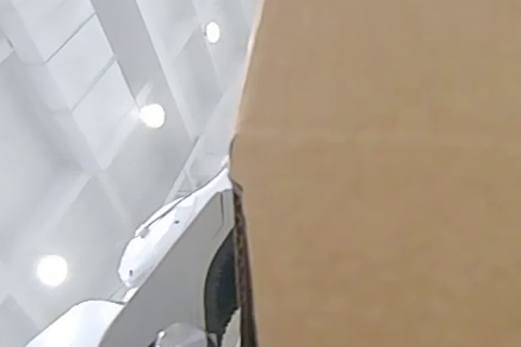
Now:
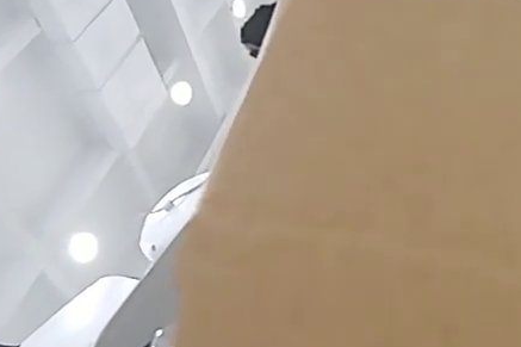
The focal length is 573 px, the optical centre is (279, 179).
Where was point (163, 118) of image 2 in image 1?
[136, 140]
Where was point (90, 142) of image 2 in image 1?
[61, 163]
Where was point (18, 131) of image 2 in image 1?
out of view
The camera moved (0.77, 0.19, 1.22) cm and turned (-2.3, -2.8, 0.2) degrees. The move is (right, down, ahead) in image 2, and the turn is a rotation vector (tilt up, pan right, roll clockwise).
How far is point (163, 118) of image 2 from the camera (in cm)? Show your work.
Same point in image 1: (136, 140)
Lens distortion: small
Without the rotation = (136, 140) rotated by (2.3, 2.8, -0.2) degrees = (165, 118)
Disparity in x = 165 - 163 = 2 px, too small to triangulate
Estimated depth ≈ 487.9 cm
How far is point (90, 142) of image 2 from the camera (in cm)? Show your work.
Same point in image 1: (61, 163)
Lens distortion: small
Without the rotation = (61, 163) rotated by (2.3, 2.8, -0.2) degrees = (92, 141)
Disparity in x = 92 - 90 = 2 px, too small to triangulate
Estimated depth ≈ 437.5 cm
